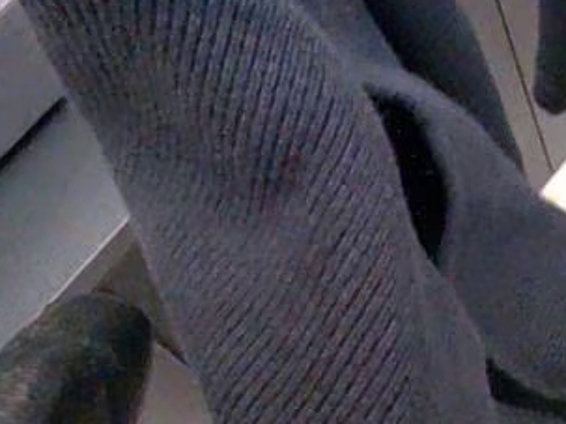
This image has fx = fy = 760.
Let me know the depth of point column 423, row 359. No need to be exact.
3 inches
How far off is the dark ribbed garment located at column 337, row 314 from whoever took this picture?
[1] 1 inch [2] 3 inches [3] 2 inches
[2]
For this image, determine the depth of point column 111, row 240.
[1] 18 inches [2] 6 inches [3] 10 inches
[1]
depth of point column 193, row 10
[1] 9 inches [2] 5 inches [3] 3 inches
[3]
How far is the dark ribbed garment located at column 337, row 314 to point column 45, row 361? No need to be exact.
1 inch
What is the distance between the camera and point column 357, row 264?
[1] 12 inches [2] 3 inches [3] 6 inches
[2]
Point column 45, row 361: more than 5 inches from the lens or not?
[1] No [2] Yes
[1]
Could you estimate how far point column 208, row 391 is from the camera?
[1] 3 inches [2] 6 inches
[1]
